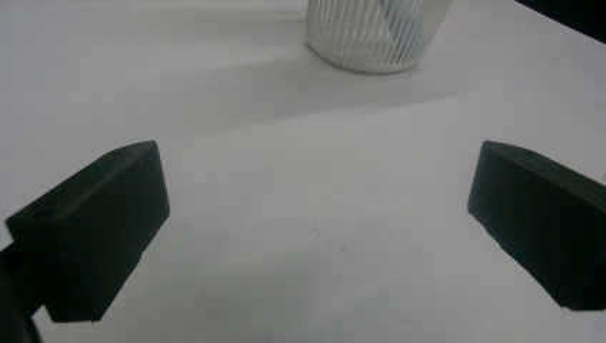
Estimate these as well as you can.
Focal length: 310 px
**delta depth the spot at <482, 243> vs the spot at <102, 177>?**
Around 113 mm

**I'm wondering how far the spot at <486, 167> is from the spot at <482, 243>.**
Around 118 mm

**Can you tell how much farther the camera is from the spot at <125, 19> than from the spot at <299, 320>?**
Around 159 mm

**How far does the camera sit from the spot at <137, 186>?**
Around 75 mm

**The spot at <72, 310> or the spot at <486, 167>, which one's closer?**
The spot at <72, 310>

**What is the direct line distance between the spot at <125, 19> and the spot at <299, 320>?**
Around 311 mm

